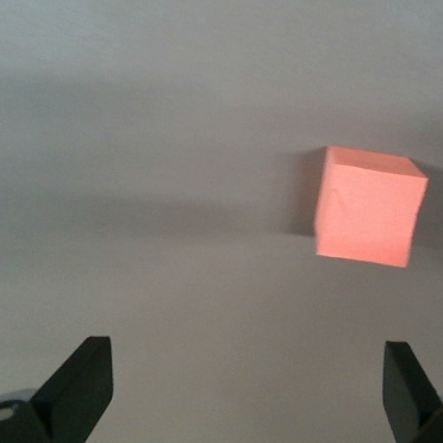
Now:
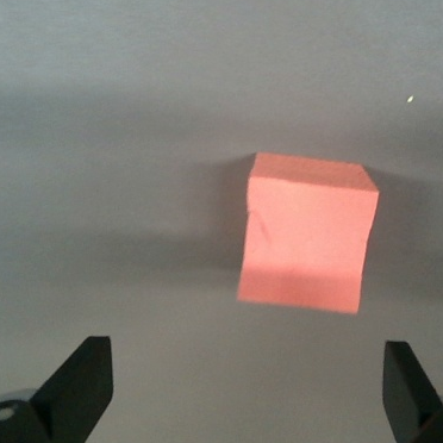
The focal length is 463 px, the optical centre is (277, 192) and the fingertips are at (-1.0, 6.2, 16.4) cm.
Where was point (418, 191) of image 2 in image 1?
out of view
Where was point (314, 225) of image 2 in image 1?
[379, 202]
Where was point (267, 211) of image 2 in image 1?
[344, 189]
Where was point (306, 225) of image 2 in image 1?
[373, 201]
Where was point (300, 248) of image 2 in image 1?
[367, 219]
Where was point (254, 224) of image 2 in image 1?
[334, 199]
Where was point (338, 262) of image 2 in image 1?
[394, 230]
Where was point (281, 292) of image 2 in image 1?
[351, 250]
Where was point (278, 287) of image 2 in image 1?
[349, 246]
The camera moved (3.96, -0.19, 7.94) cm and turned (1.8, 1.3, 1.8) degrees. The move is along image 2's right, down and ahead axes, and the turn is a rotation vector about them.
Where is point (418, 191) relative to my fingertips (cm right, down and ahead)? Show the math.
In image 1: out of view, so can't triangulate
Depth by eye ≈ 26.2 cm
Right of the camera = (x - centre x) * depth / focal length = (418 - 277) * 26.2 / 463 = 8.0 cm
Down from the camera = (y - centre y) * depth / focal length = (191 - 192) * 26.2 / 463 = -0.1 cm
From the fingertips = (right, down, depth) - fingertips = (8.0, -0.1, 26.2) - (-1.0, 6.2, 16.4) = (9.0, -6.3, 9.8) cm
Is that point where the fingertips would close? no
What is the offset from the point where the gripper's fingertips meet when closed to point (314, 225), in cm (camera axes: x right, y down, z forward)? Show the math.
In image 1: (379, 202)
Lens distortion: small
Without the rotation = (379, 202) rotated by (-1.8, -1.3, -1.8) degrees = (369, 213)
Parallax in x = 369 - 314 = 55 px
Pixels from centre = 369 - 277 = 92 px
Depth = (focal length * move right - pixels from centre * move ahead) / parallax = (463 * 3.96 - 92 * 7.94) / 55 = (1833.48 - 730.48) / 55 = 1103 / 55 = 20.1 cm
Right of the camera = (x - centre x) * depth / focal length = (314 - 277) * 20.1 / 463 = 1.6 cm
Down from the camera = (y - centre y) * depth / focal length = (225 - 192) * 20.1 / 463 = 1.4 cm
From the fingertips = (right, down, depth) - fingertips = (1.6, 1.4, 20.1) - (-1.0, 6.2, 16.4) = (2.6, -4.8, 3.7) cm
Is that point where the fingertips would close? no
